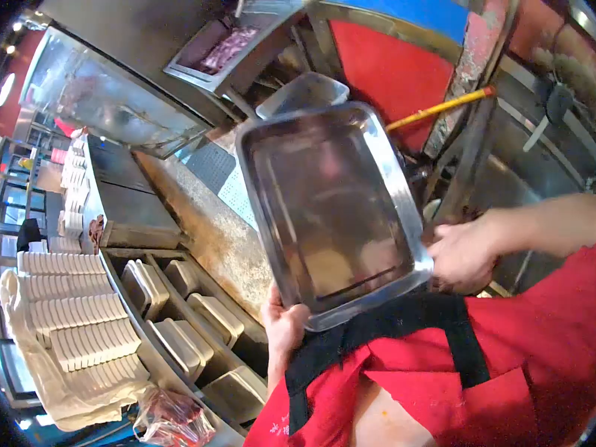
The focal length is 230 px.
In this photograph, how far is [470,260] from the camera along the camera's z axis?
0.197 metres

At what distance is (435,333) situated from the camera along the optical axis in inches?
6.58

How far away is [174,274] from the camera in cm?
130.1

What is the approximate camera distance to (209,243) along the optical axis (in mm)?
1545

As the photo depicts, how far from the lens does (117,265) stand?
0.898 m

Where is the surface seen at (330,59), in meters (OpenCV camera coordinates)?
(0.138, -0.736, 0.833)

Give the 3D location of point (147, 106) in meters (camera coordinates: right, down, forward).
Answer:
(-0.937, -0.707, 1.051)

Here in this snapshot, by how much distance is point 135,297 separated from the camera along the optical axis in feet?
2.795

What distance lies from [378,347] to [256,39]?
39.22 inches

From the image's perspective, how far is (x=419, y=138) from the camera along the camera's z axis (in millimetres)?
942

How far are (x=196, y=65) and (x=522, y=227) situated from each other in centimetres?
142.5

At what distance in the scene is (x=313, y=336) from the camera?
29.7 centimetres

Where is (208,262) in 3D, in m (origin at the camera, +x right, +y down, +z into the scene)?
(-0.635, 0.277, 1.532)

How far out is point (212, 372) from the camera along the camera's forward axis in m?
0.830
